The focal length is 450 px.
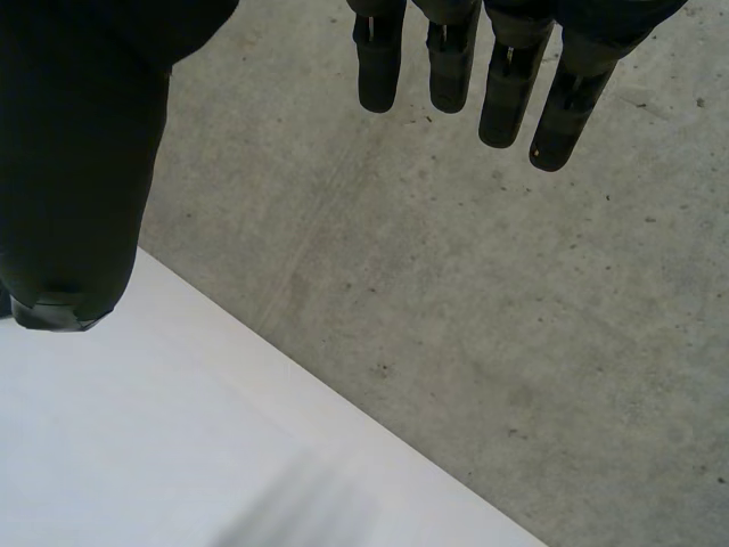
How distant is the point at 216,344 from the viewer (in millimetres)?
631

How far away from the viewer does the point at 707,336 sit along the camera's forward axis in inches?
21.92

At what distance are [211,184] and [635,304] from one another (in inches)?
26.11

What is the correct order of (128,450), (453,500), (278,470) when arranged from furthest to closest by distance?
(453,500)
(278,470)
(128,450)

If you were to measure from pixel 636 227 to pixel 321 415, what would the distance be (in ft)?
1.58

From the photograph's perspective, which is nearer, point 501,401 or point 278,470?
point 278,470

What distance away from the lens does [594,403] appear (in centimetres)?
59.8

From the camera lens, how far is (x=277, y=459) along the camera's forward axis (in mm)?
478

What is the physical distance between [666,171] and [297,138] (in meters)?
0.52

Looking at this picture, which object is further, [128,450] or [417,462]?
[417,462]

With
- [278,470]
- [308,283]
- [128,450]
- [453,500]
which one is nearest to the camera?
[128,450]

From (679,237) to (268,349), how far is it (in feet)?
1.94

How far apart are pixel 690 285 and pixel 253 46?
2.370 feet

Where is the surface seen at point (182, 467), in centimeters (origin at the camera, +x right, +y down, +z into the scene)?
(-15.9, 17.7, 39.9)

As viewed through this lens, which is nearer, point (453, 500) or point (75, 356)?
point (75, 356)

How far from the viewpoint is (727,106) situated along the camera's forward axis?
0.54 m

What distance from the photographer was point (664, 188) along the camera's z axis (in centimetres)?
56.5

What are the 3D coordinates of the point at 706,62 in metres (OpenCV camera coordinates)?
(0.425, -0.255, 0.546)

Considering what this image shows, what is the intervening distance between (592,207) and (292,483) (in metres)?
0.50

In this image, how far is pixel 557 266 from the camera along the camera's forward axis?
605 mm

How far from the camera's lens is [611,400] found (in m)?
0.59

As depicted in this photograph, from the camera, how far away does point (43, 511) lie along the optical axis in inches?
11.90

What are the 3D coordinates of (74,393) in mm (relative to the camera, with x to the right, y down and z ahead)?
(-262, 114, 408)
